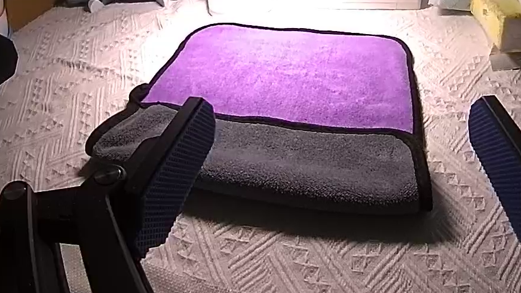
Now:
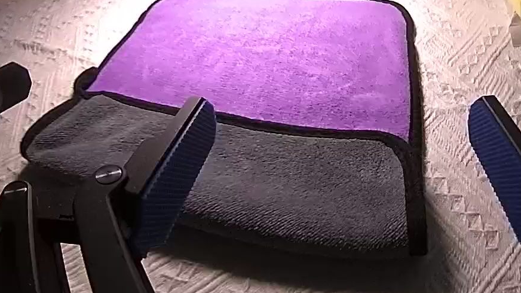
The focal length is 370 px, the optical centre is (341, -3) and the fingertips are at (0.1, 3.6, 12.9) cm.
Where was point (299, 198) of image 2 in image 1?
[335, 173]
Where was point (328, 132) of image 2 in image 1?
[352, 130]
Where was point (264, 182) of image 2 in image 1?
[307, 164]
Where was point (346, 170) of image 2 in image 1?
[368, 154]
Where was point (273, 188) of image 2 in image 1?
[314, 168]
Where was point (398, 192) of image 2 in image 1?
[408, 166]
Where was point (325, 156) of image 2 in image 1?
[351, 146]
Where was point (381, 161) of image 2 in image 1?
[393, 148]
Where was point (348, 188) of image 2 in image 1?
[370, 166]
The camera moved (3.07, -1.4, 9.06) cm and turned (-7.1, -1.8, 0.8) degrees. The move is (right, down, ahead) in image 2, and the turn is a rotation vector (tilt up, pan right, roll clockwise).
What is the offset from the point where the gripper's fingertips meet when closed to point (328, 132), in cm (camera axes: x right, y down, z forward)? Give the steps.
Match in image 1: (352, 130)
Lens distortion: small
Corrected for the turn = (352, 130) rotated by (7.1, 1.8, -0.8) degrees = (365, 80)
Parallax in y = 80 - 132 = -52 px
Pixels from centre = 80 - (-3) = 83 px
Depth = (focal length * move down - pixels from centre * move ahead) / parallax = (370 * (-1.4) - 83 * 9.06) / (-52) = (-518 - 751.98) / (-52) = -1269.98 / (-52) = 24.4 cm
Right of the camera: about -0.9 cm
Down from the camera: about 9.4 cm
Offset = (right, down, depth) - fingertips = (-0.9, 9.4, 24.4) - (0.1, 3.6, 12.9) = (-1.0, 5.8, 11.5) cm
Is that point where the fingertips would close? no
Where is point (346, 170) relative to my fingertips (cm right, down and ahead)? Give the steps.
Match in image 1: (368, 154)
Lens distortion: large, but it has little effect on this depth
Corrected for the turn = (368, 154) rotated by (7.1, 1.8, -0.8) degrees = (380, 102)
Parallax in y = 102 - 170 = -68 px
Pixels from centre = 102 - (-3) = 105 px
Depth = (focal length * move down - pixels from centre * move ahead) / parallax = (370 * (-1.4) - 105 * 9.06) / (-68) = (-518 - 951.3) / (-68) = -1469.3 / (-68) = 21.6 cm
Right of the camera: about 0.3 cm
Down from the camera: about 11.0 cm
Offset = (right, down, depth) - fingertips = (0.3, 11.0, 21.6) - (0.1, 3.6, 12.9) = (0.2, 7.4, 8.7) cm
Is that point where the fingertips would close? no
